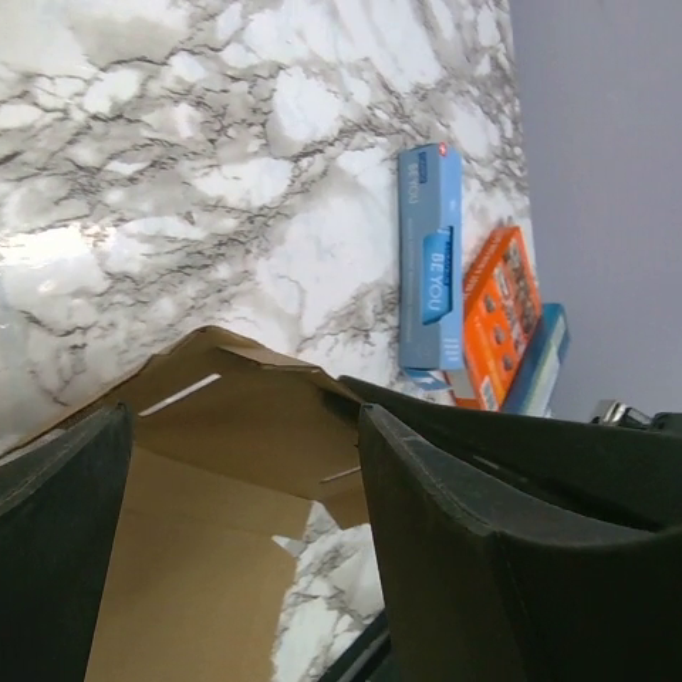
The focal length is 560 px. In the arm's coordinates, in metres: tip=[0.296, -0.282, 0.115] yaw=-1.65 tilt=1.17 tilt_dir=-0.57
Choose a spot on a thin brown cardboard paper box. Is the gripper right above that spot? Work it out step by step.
Thin brown cardboard paper box: pixel (242, 444)
Where the gripper would land: (63, 409)
Error right in the image ≈ 0.063 m
Error up in the image ≈ -0.016 m
Image right, in the arm's axes = (cos(yaw), sin(yaw)) = (cos(-1.65), sin(-1.65)) = (-0.079, -0.997)
Image up, in the arm's axes = (-sin(yaw), cos(yaw)) = (0.997, -0.079)
Move = error right × image right + error up × image up = 0.063 × (-0.079, -0.997) + (-0.016) × (0.997, -0.079) = (-0.021, -0.062) m
New position = tip + move = (0.296, -0.282) + (-0.021, -0.062) = (0.275, -0.344) m
Length of the move = √((-0.021)² + (-0.062)²) = 0.065 m
Lined up (within 0.02 m)? 0.065 ≥ 0.02, so no
